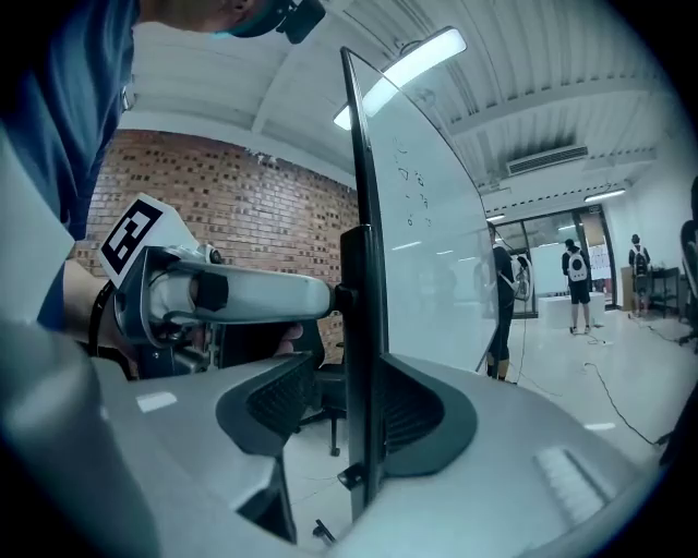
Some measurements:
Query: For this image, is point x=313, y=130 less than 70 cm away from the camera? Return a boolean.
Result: False
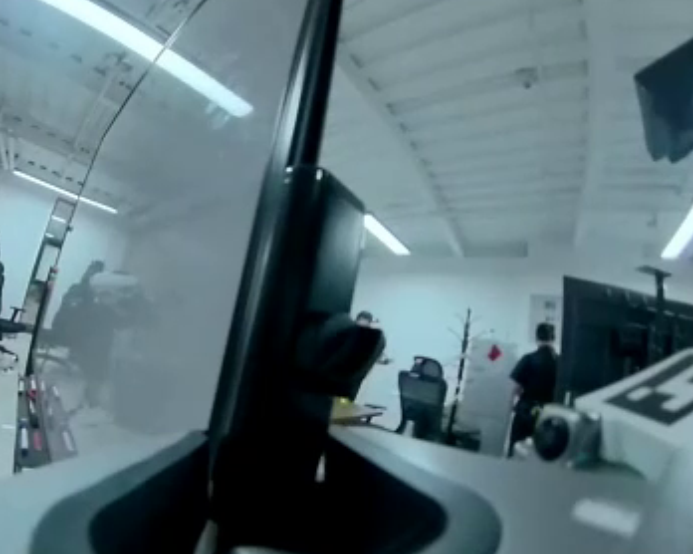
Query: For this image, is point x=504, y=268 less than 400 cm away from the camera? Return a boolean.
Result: True
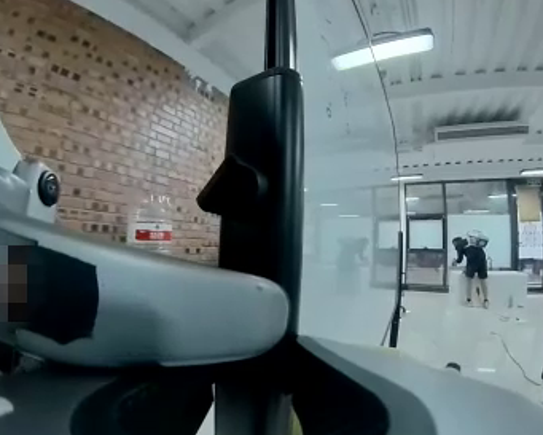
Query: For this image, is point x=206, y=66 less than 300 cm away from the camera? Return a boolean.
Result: True
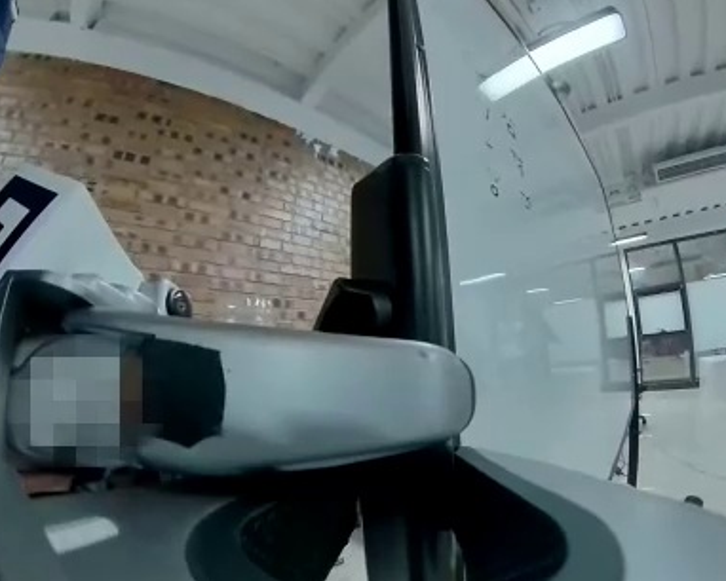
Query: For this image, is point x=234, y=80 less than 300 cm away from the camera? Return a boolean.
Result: True
